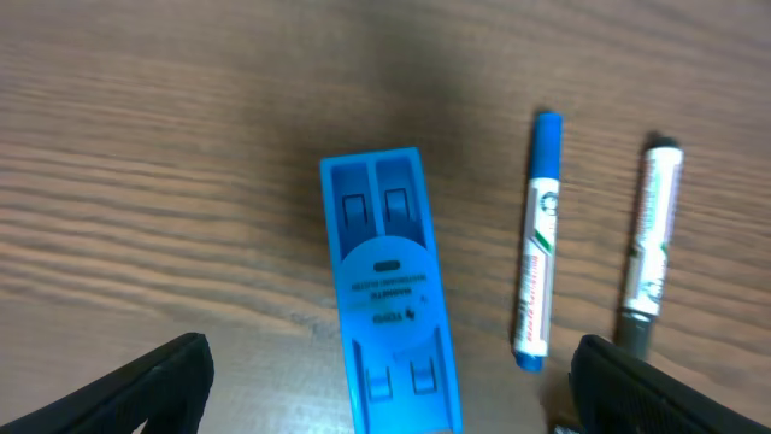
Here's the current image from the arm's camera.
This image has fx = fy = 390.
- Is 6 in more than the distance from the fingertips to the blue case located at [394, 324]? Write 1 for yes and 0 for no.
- 1
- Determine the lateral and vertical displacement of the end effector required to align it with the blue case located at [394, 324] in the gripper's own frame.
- right: 0.1 in, down: 2.1 in
